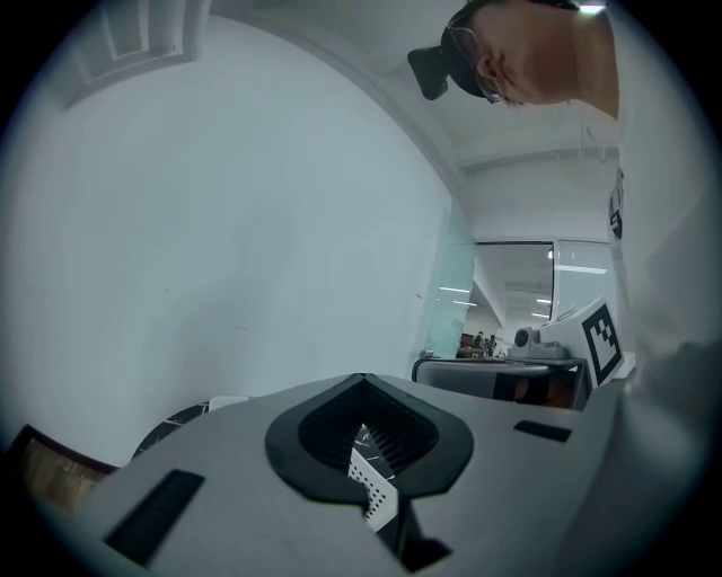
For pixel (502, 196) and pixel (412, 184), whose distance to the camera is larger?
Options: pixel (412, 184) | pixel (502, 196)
pixel (502, 196)
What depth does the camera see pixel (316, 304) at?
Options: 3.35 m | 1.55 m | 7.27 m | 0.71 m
0.71 m
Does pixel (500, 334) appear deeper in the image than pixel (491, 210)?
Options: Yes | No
Yes
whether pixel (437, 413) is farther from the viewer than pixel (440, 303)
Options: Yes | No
No
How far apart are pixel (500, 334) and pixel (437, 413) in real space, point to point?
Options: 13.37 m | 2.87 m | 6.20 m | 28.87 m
6.20 m
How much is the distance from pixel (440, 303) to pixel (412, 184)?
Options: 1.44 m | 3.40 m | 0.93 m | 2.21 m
0.93 m
